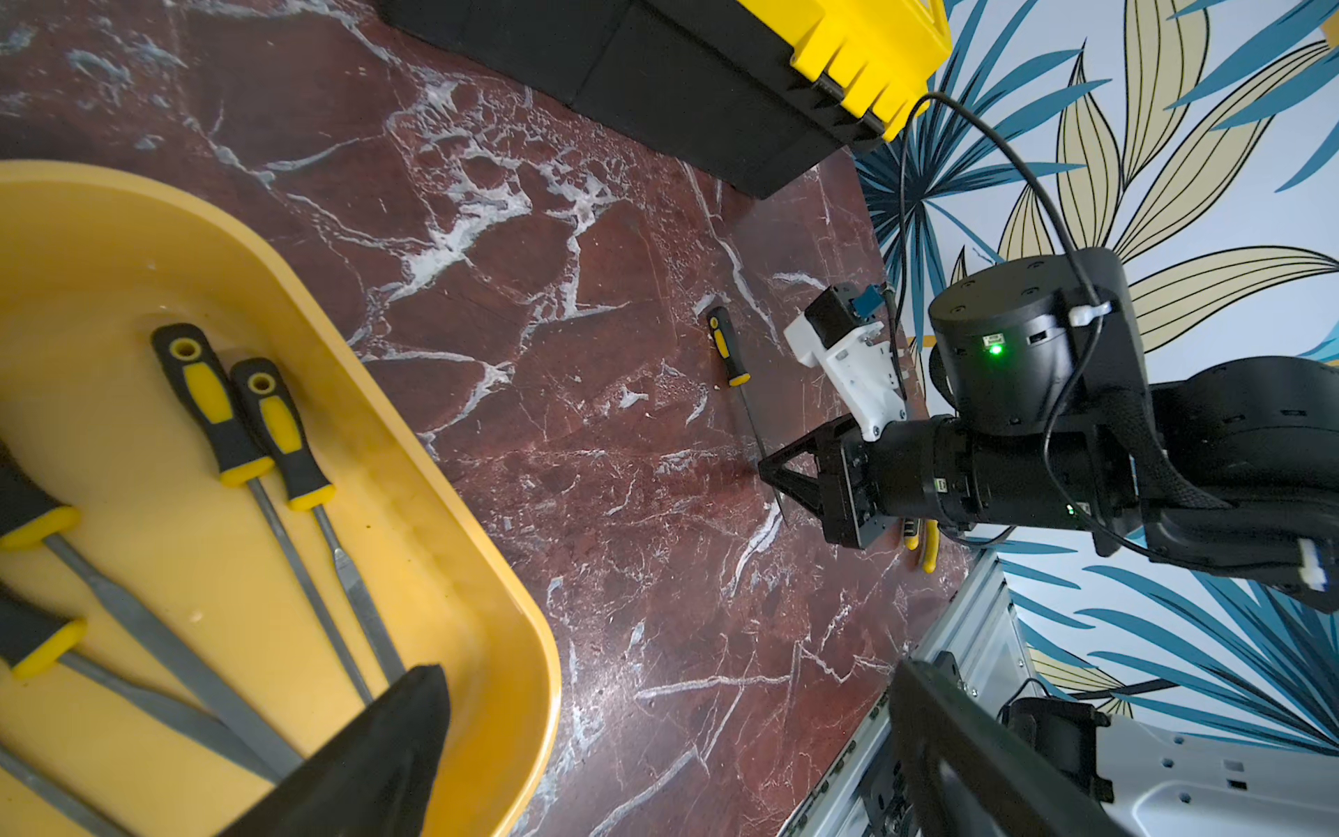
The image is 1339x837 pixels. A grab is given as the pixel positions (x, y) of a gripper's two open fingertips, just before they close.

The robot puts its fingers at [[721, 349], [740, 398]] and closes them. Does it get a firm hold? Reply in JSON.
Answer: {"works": false, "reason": "finger_hits_object"}

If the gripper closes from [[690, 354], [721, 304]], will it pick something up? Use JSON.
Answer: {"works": true}

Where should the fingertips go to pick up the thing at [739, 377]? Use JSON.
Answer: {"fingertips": [[686, 341], [736, 327]]}

